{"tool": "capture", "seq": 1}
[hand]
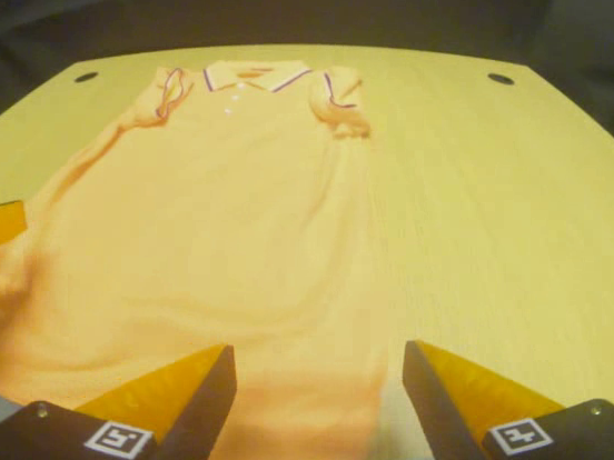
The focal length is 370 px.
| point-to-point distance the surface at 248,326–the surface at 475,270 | 17.0 cm |
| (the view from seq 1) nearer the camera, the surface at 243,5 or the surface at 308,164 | The surface at 308,164 |
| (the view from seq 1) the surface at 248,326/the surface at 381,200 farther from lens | The surface at 381,200 |
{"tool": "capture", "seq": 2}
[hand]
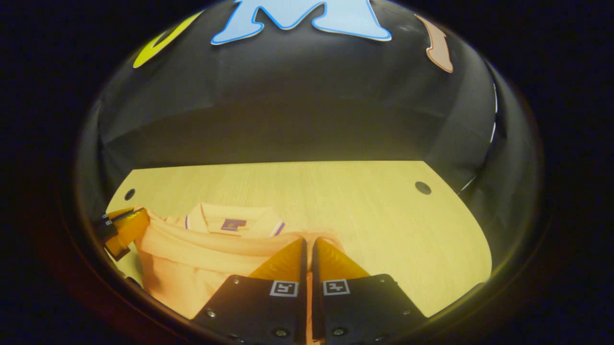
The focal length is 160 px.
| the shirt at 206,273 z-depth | 13.2 cm |
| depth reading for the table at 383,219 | 24.2 cm |
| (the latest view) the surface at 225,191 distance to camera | 27.7 cm |
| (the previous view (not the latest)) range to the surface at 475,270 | 24.7 cm |
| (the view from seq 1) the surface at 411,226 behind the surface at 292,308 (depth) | 5.3 cm |
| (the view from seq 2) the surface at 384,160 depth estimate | 40.3 cm |
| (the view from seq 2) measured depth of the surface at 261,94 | 23.9 cm |
